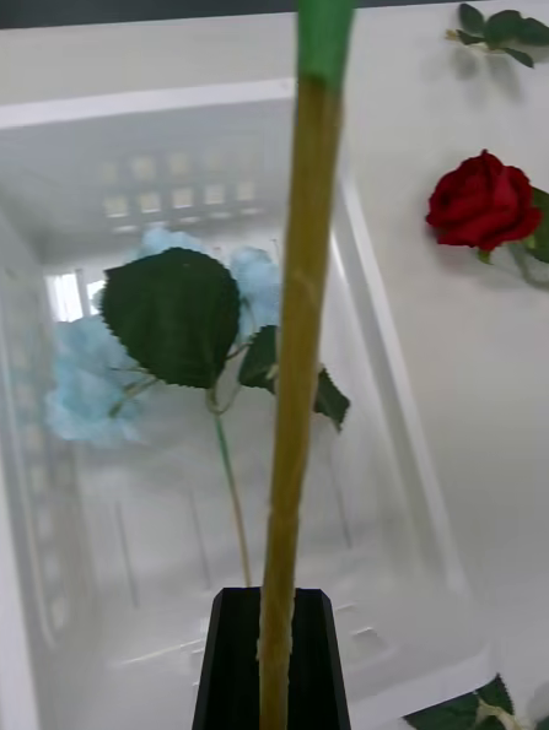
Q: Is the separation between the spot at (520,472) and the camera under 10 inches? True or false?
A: False
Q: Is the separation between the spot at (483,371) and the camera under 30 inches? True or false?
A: True
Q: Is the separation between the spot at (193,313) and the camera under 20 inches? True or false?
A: True
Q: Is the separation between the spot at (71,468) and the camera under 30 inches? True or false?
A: True
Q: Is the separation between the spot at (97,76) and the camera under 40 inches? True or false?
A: True
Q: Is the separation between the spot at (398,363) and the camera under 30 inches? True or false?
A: True
